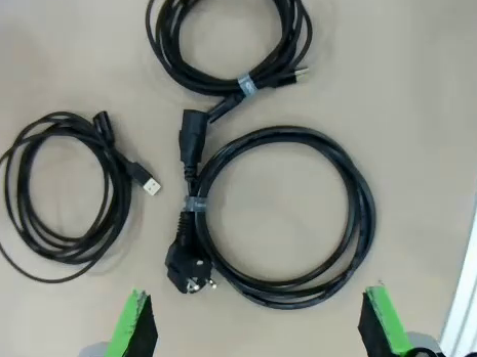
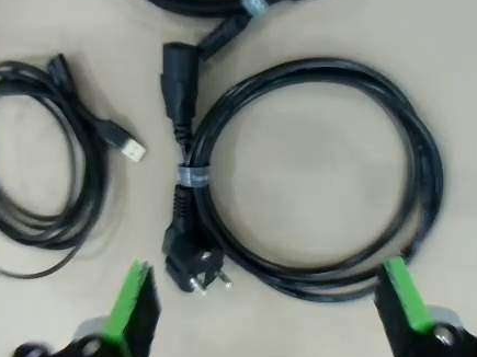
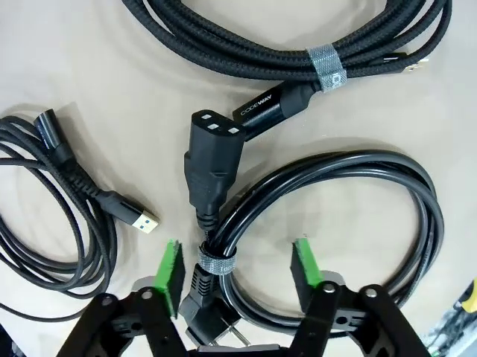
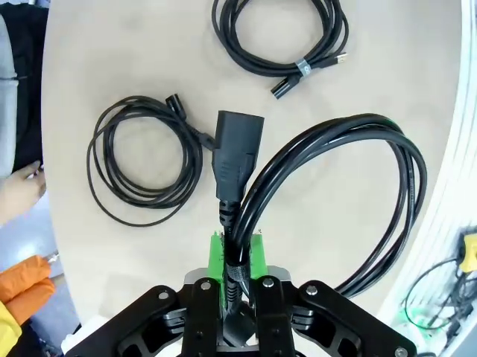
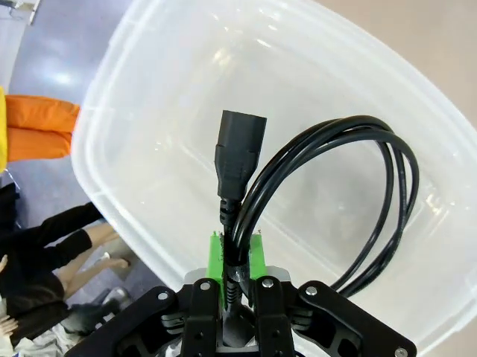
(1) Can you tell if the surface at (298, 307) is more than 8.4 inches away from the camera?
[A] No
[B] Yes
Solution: [A]
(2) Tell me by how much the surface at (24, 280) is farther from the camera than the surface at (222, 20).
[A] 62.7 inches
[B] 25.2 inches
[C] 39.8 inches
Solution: [B]
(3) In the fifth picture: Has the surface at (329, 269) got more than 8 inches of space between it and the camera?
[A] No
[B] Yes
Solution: [B]
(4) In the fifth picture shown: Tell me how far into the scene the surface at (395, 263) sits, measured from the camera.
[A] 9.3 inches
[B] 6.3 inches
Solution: [A]
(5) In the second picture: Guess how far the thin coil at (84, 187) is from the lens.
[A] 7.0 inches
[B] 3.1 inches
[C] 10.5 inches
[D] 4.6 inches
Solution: [C]
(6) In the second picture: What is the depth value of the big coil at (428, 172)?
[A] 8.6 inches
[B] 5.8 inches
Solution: [A]
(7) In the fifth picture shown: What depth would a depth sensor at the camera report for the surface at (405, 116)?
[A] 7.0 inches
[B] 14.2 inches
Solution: [A]
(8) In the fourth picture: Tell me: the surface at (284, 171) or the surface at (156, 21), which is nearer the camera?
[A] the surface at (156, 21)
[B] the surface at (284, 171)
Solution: [B]
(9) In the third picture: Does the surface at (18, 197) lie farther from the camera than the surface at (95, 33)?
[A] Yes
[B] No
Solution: [A]
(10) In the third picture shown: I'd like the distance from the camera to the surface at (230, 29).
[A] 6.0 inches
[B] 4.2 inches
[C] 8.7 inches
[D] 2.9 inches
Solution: [B]
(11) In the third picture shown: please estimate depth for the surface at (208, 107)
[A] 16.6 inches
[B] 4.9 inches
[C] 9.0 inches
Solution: [B]
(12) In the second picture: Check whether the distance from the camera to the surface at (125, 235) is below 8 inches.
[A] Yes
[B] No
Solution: [B]
